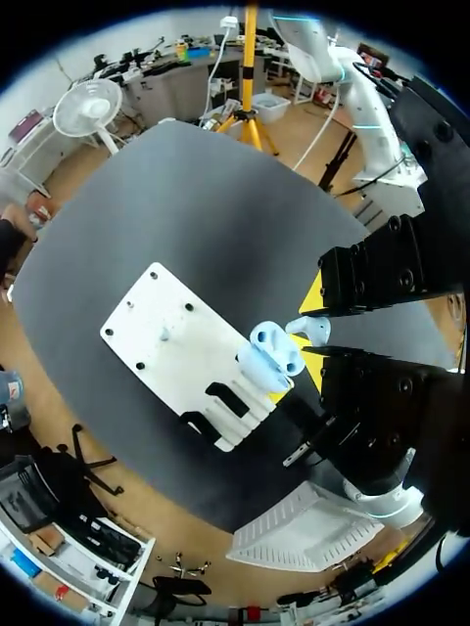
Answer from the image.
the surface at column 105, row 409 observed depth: 308 mm.
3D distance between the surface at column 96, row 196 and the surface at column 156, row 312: 342 mm.
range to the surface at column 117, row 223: 330 mm.
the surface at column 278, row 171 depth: 329 mm.
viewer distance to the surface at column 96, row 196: 339 mm.
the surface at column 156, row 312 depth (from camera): 309 mm.
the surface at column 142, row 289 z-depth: 312 mm.
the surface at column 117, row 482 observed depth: 1009 mm.
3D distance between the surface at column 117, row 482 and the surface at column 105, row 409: 1340 mm.
